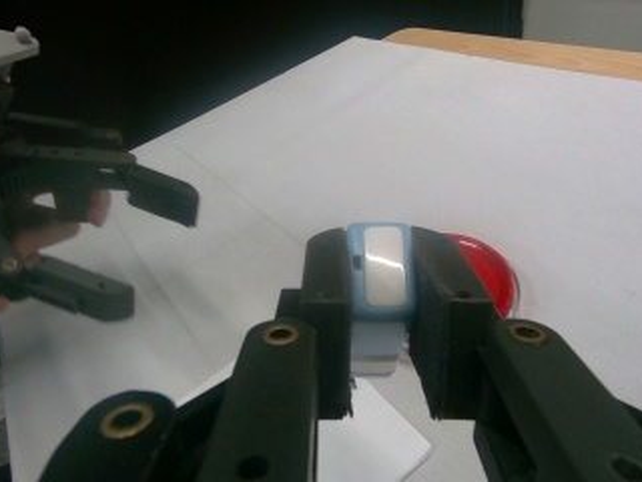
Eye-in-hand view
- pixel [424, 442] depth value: 185 mm
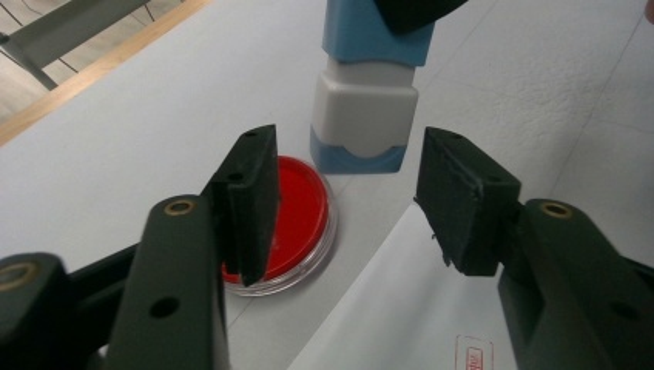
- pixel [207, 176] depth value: 221 mm
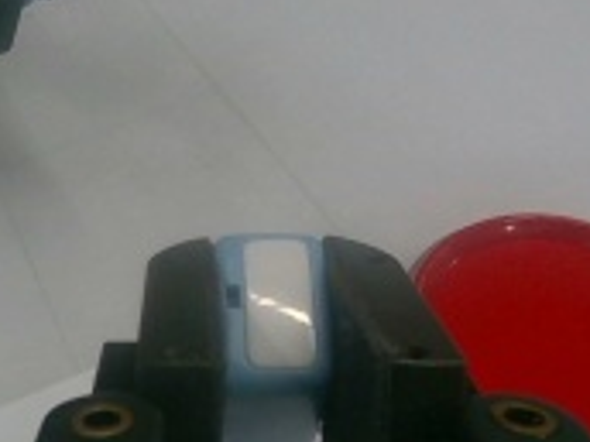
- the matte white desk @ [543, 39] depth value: 312 mm
